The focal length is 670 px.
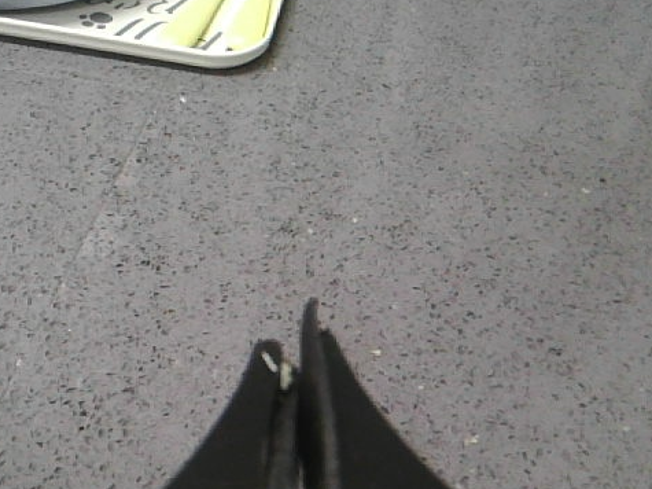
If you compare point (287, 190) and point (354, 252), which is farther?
point (287, 190)

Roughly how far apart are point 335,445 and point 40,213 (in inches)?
9.66

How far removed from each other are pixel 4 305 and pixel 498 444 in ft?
0.62

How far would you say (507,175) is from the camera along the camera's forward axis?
1.142ft

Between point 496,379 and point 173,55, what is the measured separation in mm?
239

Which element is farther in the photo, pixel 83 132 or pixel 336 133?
pixel 336 133

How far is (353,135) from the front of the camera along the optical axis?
355 millimetres

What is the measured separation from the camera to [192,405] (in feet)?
0.79

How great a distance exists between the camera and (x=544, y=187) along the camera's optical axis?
34.5cm

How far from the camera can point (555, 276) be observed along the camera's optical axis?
30.4 centimetres

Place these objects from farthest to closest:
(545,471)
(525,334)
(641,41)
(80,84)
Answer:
(641,41), (80,84), (525,334), (545,471)

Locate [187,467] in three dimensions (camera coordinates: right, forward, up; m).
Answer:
(-0.016, 0.077, -0.025)

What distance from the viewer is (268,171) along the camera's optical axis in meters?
0.33

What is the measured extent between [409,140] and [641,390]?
0.524ft

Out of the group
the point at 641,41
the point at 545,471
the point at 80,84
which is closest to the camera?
the point at 545,471

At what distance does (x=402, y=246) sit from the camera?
304 mm

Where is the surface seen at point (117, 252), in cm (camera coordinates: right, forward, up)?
(-8.8, 28.0, -0.3)

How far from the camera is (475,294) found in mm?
291

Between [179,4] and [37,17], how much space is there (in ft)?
0.28

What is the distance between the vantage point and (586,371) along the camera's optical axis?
27.1 centimetres

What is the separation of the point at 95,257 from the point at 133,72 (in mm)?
137

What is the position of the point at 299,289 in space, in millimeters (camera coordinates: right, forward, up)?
(-11, 280, -18)

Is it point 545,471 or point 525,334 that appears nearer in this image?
point 545,471
